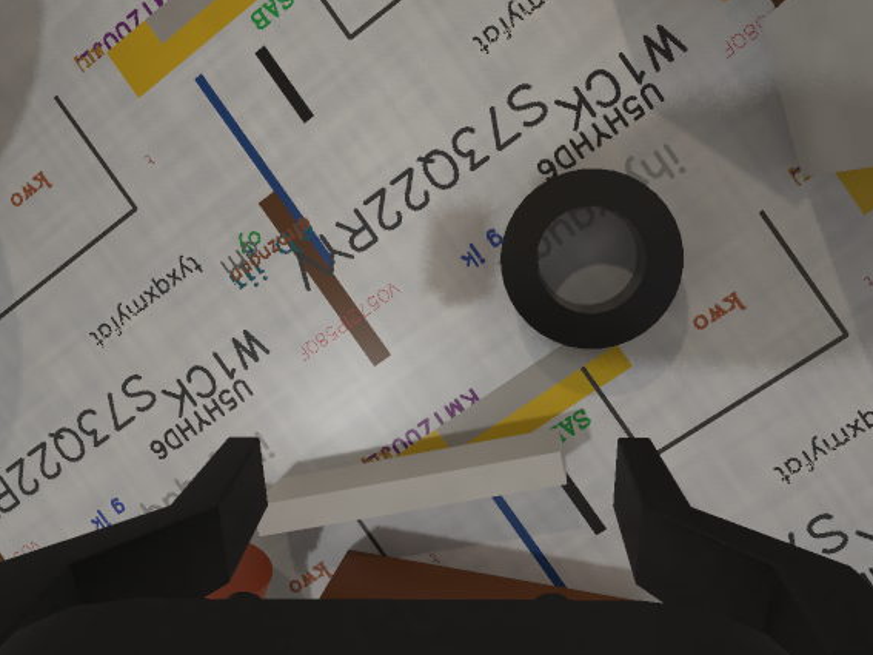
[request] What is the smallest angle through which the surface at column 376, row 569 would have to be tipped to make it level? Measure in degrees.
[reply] 90
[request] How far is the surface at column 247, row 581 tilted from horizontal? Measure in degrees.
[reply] 90
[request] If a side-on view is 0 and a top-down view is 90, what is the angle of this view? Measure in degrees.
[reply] 76
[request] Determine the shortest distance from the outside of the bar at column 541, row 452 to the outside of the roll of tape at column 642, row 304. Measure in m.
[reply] 0.032
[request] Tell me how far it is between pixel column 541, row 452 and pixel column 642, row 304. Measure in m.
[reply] 0.055
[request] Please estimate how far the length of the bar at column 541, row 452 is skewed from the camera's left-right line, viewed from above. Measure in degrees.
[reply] 13
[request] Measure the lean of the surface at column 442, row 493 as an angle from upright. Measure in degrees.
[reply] 90
